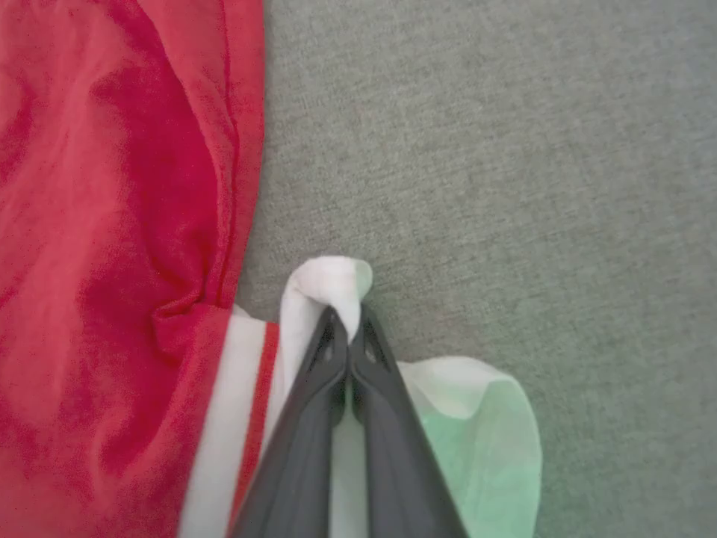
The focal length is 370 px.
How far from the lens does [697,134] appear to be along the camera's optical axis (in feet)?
0.336

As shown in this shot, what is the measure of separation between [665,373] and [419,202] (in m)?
0.079

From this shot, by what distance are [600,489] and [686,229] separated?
73 millimetres

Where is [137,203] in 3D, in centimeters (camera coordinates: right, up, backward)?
(-5.9, 1.7, -9.5)

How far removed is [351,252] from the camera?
103 millimetres

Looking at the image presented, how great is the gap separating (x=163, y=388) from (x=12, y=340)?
0.049 metres

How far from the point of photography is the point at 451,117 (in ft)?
0.351

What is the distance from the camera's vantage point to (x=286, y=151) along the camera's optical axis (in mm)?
108

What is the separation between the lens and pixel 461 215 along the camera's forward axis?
0.104 m

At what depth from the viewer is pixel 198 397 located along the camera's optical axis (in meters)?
0.090

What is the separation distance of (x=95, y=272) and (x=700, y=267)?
15.9 centimetres

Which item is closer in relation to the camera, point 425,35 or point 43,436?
point 43,436

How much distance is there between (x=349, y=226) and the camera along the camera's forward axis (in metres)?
0.104

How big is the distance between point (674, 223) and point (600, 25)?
0.211 feet

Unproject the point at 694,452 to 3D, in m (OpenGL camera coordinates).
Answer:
(0.087, -0.047, -0.094)

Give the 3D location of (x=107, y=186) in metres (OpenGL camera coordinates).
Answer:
(-0.066, 0.022, -0.094)

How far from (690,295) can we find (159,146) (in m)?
0.150

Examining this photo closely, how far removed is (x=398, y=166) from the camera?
0.105 meters

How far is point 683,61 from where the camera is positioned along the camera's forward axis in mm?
108
